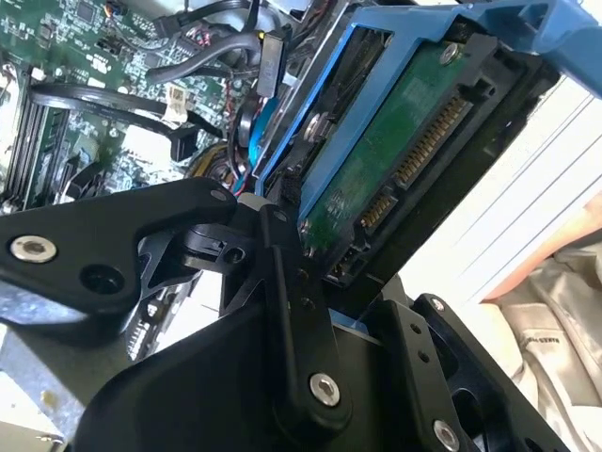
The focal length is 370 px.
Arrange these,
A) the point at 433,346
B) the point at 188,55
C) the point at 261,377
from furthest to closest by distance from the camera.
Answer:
1. the point at 188,55
2. the point at 433,346
3. the point at 261,377

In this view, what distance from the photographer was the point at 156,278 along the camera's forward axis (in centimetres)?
9.4

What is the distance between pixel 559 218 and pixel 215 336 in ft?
1.585

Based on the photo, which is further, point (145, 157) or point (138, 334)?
point (138, 334)

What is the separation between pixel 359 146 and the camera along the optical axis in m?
0.119

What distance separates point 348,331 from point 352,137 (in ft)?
0.207

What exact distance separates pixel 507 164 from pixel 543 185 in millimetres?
54

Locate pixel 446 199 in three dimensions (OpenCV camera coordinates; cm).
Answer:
(3.7, -0.7, 9.3)

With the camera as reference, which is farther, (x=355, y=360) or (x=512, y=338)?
(x=512, y=338)

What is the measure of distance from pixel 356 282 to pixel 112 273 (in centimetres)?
6.5

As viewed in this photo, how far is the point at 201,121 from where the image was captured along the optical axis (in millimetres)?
247

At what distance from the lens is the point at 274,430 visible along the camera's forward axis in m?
0.061

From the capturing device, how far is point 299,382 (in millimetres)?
63

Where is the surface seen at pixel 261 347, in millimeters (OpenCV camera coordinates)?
(-8, 24, 75)

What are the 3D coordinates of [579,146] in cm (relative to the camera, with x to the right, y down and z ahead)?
(29.3, -8.2, 38.5)

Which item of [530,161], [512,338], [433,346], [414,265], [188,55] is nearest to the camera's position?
[433,346]

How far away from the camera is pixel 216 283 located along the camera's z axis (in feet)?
0.852

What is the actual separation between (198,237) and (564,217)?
47.4 centimetres

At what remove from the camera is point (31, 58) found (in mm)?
313

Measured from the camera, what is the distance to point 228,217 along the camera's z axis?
10.4cm

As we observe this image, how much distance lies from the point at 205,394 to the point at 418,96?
0.087 metres

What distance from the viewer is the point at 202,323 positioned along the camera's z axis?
27.7 cm

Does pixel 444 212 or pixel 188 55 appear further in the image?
pixel 188 55
